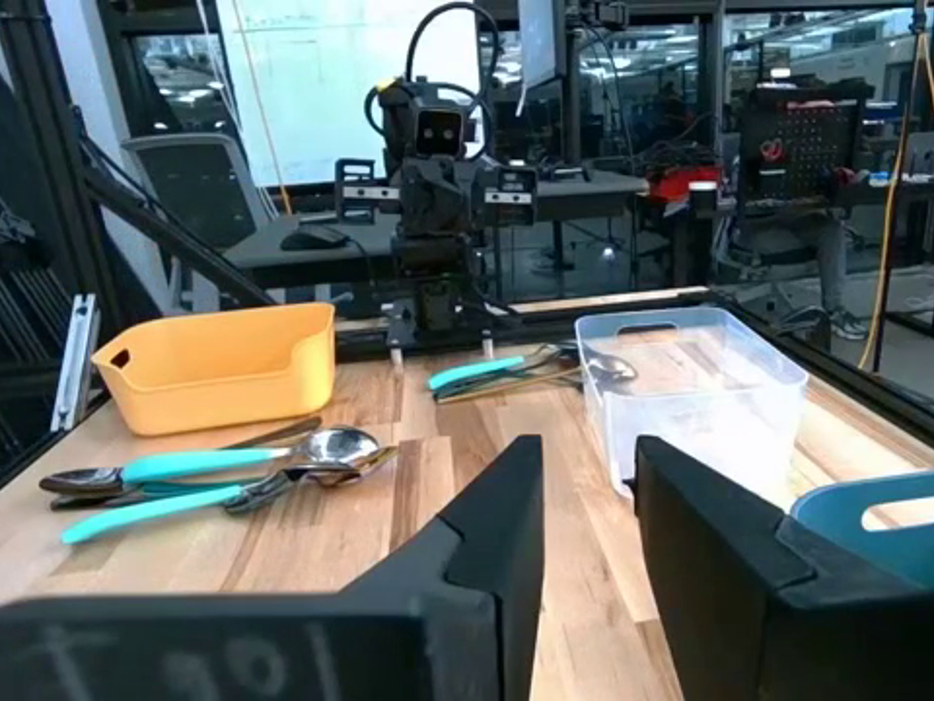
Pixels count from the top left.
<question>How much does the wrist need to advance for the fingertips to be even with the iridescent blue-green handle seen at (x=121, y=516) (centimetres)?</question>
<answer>About 25.9 centimetres</answer>
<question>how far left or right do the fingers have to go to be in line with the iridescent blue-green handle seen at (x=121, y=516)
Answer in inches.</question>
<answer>11.5 inches to the left</answer>
